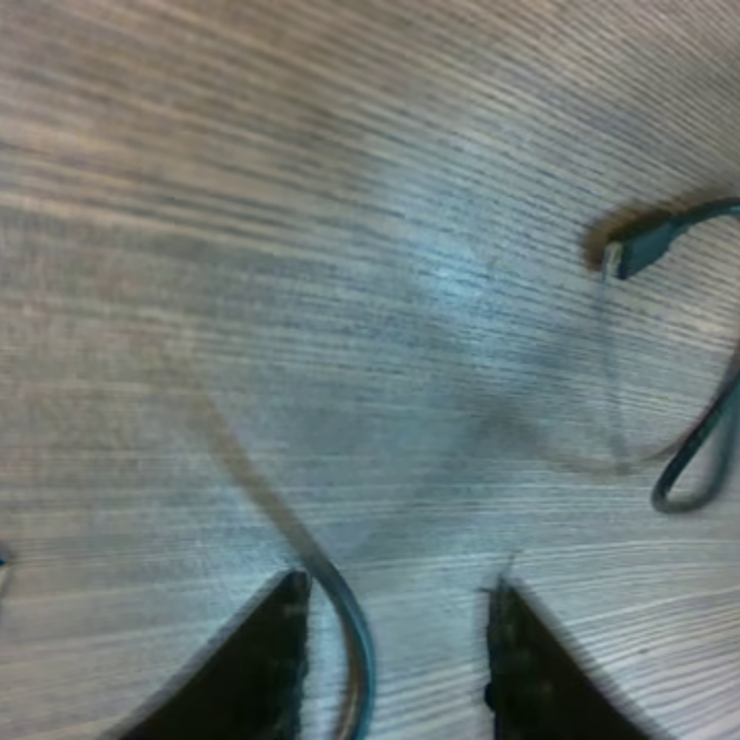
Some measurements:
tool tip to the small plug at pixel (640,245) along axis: 13cm
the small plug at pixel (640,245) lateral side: right
